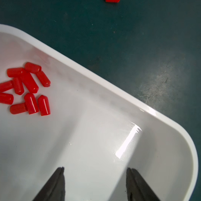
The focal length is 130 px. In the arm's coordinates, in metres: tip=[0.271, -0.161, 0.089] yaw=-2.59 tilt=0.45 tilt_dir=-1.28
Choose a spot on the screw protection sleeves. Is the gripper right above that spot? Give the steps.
Screw protection sleeves: pixel (18, 86)
Spot straight below the gripper: (90, 142)
Error right in the image: about -0.087 m
Error up in the image: about 0.069 m
Image right, in the arm's axes = (cos(yaw), sin(yaw)) = (cos(-2.59), sin(-2.59)) = (-0.852, -0.524)
Image up, in the arm's axes = (-sin(yaw), cos(yaw)) = (0.524, -0.852)
Move = error right * image right + error up * image up = -0.087 * (-0.852, -0.524) + 0.069 * (0.524, -0.852) = (0.110, -0.013) m
New position = tip + move = (0.271, -0.161) + (0.110, -0.013) = (0.381, -0.174) m
Length of the move = sqrt(0.110^2 + (-0.013)^2) = 0.111 m
Lined up (within 0.02 m)? 0.111 >= 0.02, so no
